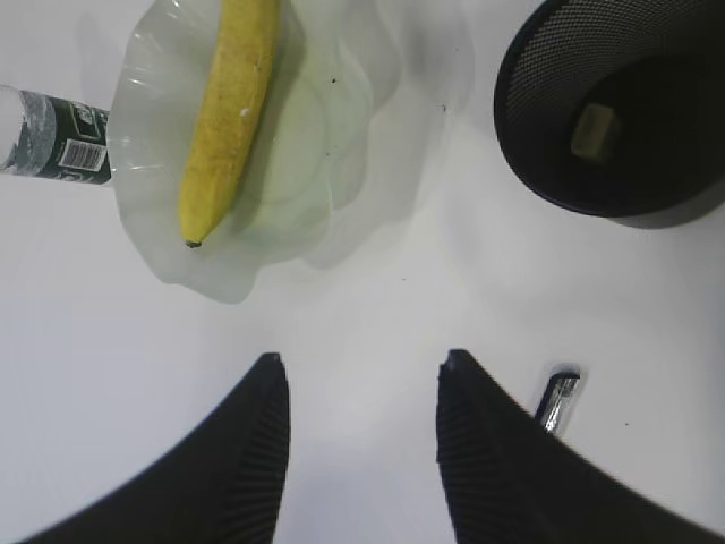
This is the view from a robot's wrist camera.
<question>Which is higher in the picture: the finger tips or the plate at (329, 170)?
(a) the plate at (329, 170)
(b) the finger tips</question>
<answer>a</answer>
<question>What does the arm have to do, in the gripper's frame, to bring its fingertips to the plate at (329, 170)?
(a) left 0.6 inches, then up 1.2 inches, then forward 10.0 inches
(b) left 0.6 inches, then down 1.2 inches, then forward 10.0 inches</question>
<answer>b</answer>
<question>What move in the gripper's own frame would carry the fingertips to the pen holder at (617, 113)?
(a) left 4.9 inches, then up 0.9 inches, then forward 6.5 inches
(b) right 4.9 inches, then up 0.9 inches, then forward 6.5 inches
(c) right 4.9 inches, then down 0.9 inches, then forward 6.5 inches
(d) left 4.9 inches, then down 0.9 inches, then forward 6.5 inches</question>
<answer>b</answer>
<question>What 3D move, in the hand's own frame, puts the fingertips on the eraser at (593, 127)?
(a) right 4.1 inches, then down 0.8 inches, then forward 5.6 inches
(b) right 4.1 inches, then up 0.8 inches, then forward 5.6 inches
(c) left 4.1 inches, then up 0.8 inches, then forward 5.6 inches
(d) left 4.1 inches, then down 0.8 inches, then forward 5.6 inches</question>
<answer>b</answer>
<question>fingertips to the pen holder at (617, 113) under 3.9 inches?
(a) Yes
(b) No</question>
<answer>b</answer>
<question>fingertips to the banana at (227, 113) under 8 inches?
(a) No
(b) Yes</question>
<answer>a</answer>
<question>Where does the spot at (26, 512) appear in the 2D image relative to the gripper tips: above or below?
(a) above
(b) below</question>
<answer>b</answer>
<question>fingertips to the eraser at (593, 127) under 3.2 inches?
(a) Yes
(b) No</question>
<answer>b</answer>
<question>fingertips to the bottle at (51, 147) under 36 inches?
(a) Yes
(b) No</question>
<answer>a</answer>
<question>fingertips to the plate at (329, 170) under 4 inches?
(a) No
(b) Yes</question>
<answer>a</answer>
